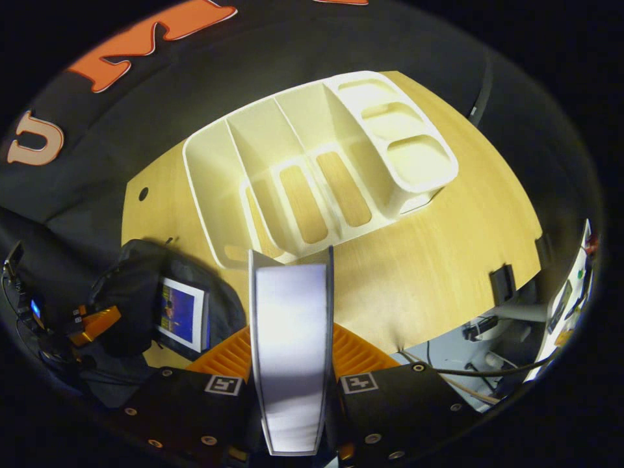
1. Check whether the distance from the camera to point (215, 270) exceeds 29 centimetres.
yes
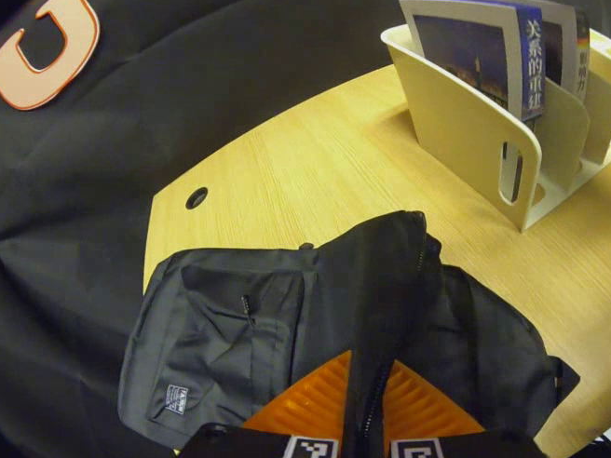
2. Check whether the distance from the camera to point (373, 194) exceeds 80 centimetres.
no
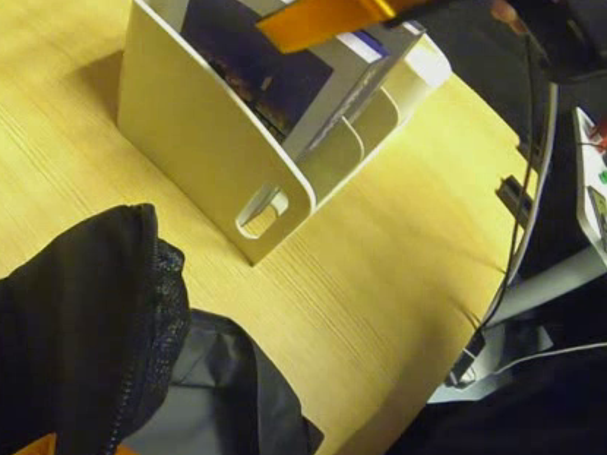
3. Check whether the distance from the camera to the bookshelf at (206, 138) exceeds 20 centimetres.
yes
